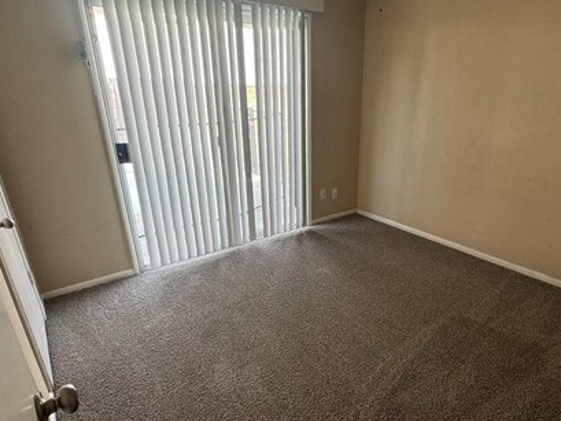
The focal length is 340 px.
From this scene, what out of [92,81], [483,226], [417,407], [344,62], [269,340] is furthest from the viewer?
[344,62]

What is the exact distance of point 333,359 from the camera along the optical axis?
1836mm

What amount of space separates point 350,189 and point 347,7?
182cm

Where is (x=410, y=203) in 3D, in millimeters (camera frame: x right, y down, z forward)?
(1355, -58, 3442)

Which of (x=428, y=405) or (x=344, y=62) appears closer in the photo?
(x=428, y=405)

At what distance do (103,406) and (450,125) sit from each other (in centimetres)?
316

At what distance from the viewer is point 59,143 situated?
2.41 m

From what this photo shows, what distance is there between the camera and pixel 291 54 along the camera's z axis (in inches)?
124

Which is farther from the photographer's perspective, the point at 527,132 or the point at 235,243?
the point at 235,243

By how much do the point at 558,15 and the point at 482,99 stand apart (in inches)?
25.9

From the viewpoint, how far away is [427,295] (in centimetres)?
239

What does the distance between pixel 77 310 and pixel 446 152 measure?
320cm

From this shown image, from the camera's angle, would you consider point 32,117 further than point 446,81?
No

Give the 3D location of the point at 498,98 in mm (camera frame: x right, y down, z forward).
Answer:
(1711, -866, 2616)

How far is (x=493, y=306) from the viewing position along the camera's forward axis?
2.23 m

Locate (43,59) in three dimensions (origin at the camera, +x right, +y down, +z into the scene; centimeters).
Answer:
(-145, -92, 228)

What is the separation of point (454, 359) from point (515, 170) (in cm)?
166

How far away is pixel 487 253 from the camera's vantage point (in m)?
2.87

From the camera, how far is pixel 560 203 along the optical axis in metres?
2.38

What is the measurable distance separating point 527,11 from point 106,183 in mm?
3231

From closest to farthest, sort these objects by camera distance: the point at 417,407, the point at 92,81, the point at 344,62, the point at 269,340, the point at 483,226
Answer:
the point at 417,407
the point at 269,340
the point at 92,81
the point at 483,226
the point at 344,62

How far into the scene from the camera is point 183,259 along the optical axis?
3.02 meters

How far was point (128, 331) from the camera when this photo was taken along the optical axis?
2.17 metres
